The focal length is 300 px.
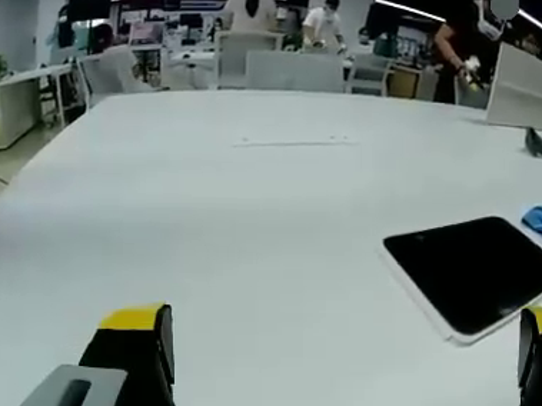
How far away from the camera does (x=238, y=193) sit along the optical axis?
47.2 cm

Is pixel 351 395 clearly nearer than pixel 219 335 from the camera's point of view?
Yes

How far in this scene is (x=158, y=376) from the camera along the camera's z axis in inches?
2.89

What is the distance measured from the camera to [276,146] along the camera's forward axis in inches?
26.25

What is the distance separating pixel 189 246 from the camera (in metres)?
0.354

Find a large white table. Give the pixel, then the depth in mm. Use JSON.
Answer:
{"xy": [230, 209], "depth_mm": 429}

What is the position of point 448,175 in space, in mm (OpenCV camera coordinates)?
(364, -57, 548)

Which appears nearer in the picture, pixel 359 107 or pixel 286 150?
pixel 286 150

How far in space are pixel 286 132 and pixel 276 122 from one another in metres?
0.107

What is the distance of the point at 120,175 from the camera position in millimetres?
529

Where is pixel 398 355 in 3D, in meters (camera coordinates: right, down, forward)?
(0.099, 0.130, 0.214)

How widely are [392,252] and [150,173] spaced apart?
0.432 metres

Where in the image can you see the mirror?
[474,272]

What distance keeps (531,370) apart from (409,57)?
4.791m

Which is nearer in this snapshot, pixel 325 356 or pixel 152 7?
pixel 325 356

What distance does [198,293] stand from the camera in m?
0.288

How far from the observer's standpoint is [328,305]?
27.3 centimetres

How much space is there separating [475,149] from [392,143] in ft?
0.915

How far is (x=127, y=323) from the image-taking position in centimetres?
9.3
